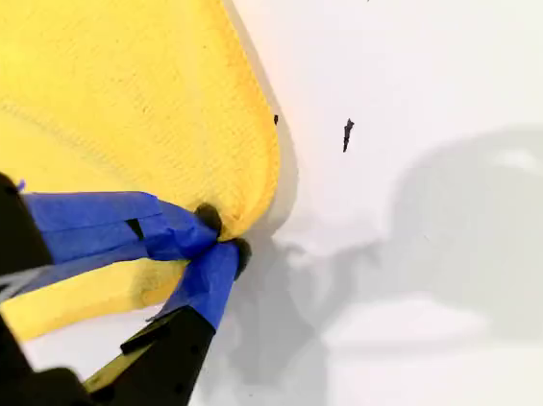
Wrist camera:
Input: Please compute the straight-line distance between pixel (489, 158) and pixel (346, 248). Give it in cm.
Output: roughly 5.4 centimeters
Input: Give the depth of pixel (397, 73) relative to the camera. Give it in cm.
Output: I'd estimate 14.1 centimeters.
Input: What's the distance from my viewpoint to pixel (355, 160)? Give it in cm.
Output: 15.0 centimeters, roughly.
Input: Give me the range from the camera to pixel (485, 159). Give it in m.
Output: Looks like 0.134 meters.
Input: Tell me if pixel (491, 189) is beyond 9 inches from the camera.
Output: no
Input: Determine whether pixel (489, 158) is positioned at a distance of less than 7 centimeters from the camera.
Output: no
